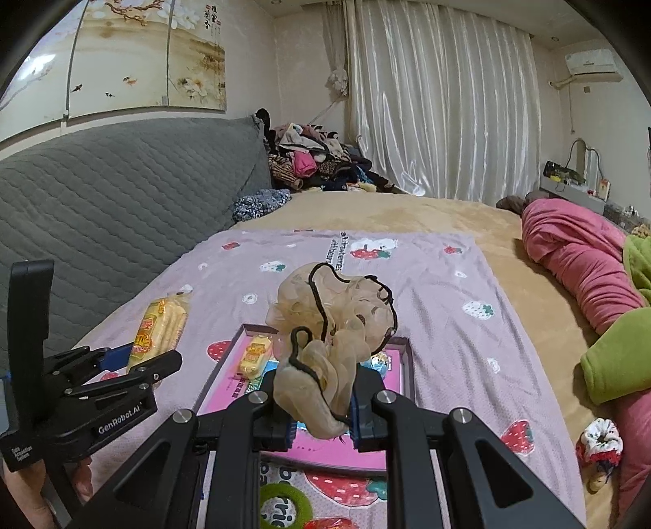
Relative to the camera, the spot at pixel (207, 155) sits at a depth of 39 in.
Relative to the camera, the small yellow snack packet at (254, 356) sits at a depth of 15 in.
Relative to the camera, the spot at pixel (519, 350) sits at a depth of 14 in.
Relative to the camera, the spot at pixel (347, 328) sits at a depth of 4 in.
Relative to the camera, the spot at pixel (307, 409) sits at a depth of 3 in.
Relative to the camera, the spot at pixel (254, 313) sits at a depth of 20 in.
